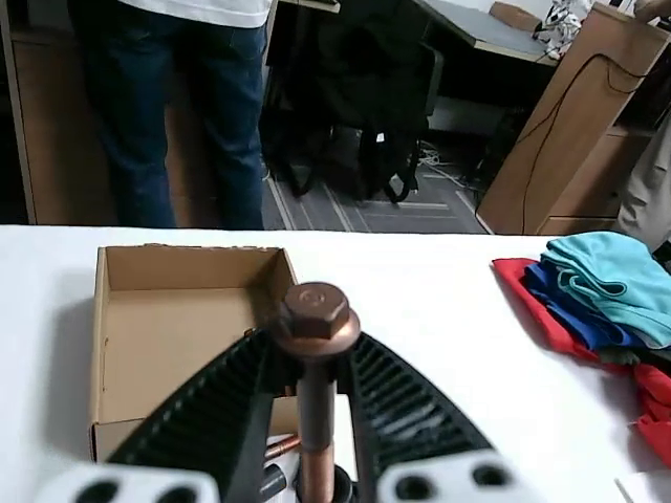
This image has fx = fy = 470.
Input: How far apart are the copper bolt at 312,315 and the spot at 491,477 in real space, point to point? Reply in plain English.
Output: The distance is about 0.054 m.
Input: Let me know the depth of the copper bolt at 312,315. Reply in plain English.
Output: Somewhere near 0.117 m.
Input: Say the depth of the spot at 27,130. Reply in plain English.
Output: About 1.212 m from the camera.
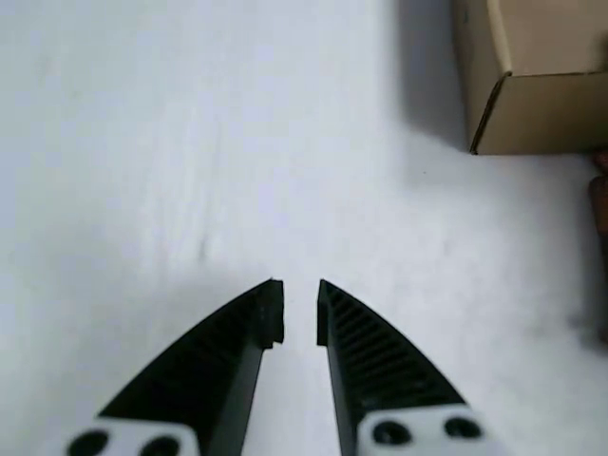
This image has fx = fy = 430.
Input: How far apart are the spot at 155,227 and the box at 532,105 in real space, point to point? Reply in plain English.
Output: The distance is about 0.185 m.
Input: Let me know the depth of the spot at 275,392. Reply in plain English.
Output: Somewhere near 0.176 m.
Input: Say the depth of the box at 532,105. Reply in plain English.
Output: About 0.183 m from the camera.
